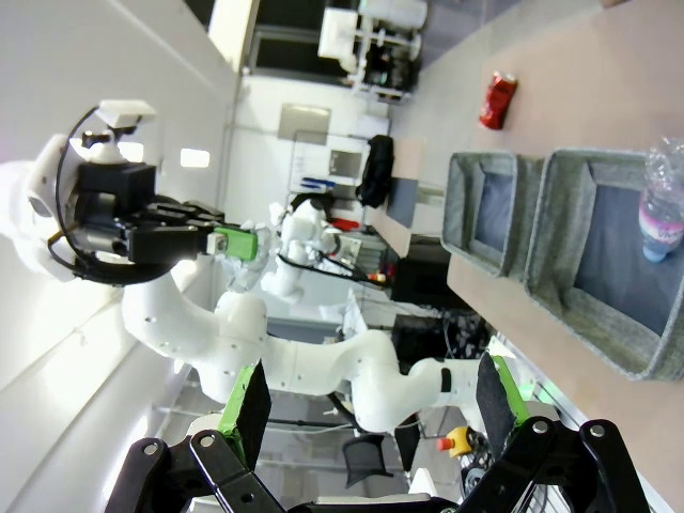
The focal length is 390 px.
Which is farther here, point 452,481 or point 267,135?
point 267,135

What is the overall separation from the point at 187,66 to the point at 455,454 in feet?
12.40

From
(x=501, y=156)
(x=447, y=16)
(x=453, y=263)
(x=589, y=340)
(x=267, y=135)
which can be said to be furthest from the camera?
(x=267, y=135)

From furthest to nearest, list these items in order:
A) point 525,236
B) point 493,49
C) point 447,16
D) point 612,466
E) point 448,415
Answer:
1. point 447,16
2. point 493,49
3. point 448,415
4. point 525,236
5. point 612,466

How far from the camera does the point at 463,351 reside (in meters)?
2.67

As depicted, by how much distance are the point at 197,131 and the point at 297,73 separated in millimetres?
1840

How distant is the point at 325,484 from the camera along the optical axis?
10.010ft

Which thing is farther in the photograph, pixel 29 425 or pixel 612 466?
pixel 29 425

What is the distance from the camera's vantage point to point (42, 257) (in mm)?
322

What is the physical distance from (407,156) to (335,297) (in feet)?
3.67

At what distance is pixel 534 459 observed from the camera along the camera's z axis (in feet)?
0.27

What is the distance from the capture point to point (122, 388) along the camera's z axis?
2.69 meters

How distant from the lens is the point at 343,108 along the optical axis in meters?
5.10

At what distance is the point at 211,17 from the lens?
4.12 metres

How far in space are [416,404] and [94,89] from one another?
96.13 inches

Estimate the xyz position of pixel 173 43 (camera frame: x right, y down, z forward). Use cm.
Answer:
(-143.4, -194.7, 279.3)

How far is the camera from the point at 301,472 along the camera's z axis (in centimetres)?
312.8

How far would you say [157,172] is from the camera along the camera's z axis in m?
3.06

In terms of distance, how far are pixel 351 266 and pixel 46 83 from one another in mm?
2011

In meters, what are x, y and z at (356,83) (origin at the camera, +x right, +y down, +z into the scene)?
(0.212, -2.311, 4.554)

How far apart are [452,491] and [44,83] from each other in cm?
247.8

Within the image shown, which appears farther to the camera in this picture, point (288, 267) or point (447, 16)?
point (447, 16)

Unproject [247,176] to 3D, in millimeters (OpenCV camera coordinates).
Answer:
(-1275, -1267, 5246)
